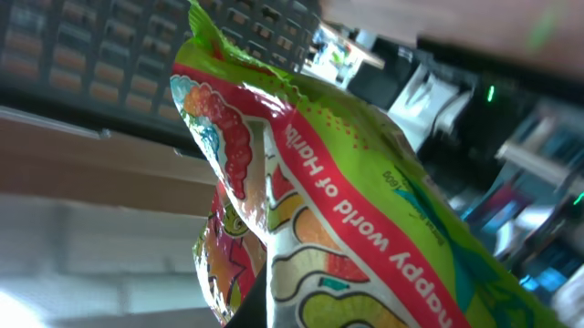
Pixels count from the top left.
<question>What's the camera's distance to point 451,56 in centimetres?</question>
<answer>37.6 centimeters</answer>
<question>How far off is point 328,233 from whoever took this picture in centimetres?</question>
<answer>7.1 centimeters</answer>
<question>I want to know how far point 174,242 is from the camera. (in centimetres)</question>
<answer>213.7 centimeters</answer>
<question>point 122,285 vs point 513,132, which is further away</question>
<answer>point 122,285</answer>
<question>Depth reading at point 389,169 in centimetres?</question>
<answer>7.6 centimeters</answer>
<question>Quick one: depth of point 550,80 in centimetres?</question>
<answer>28.7 centimeters</answer>
